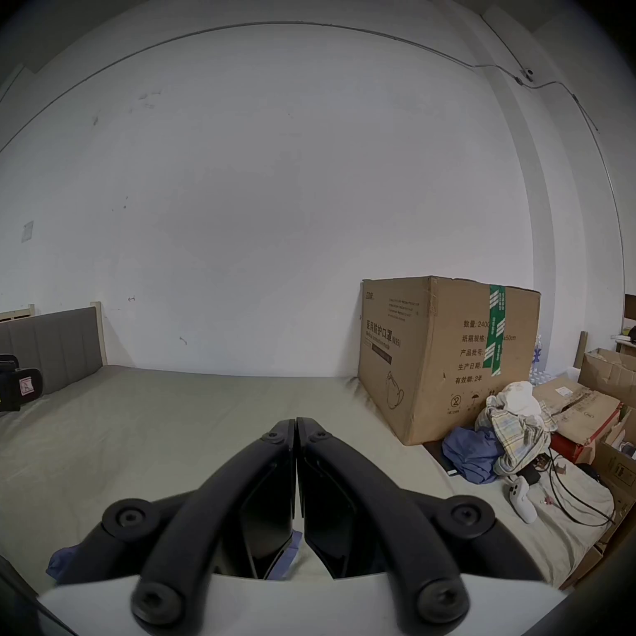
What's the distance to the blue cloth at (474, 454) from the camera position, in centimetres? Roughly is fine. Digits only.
43
